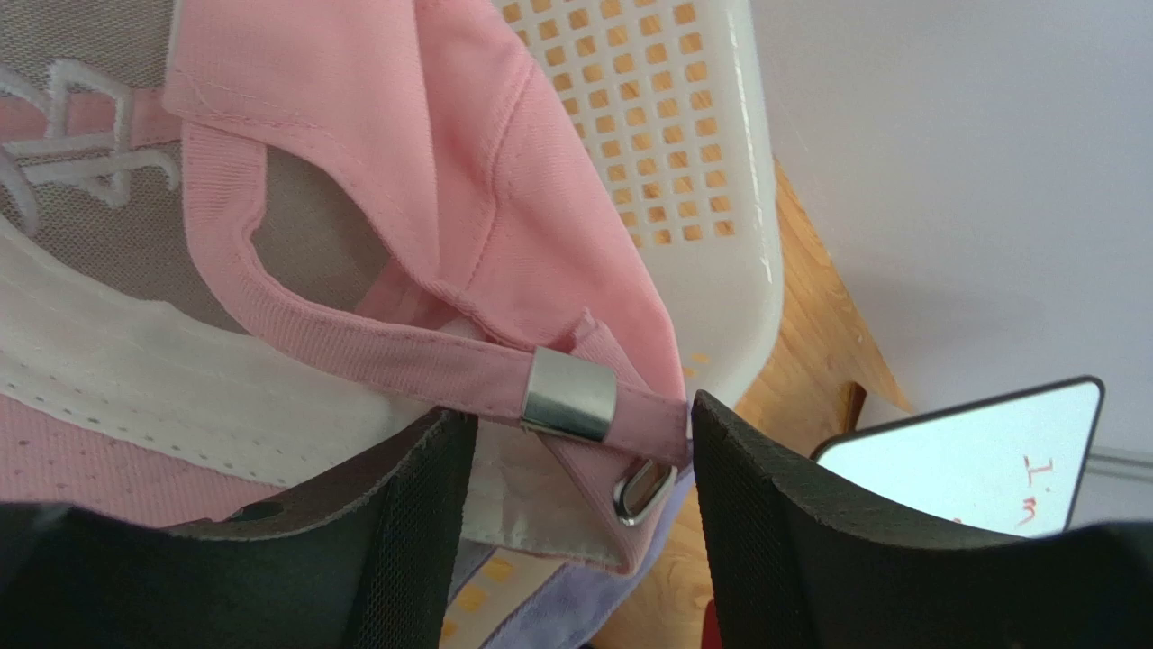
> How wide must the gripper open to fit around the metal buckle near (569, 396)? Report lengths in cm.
2.0 cm
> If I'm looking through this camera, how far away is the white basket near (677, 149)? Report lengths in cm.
24.0 cm
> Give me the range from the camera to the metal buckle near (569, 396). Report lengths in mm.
128 mm
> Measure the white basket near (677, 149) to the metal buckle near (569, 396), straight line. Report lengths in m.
0.149 m
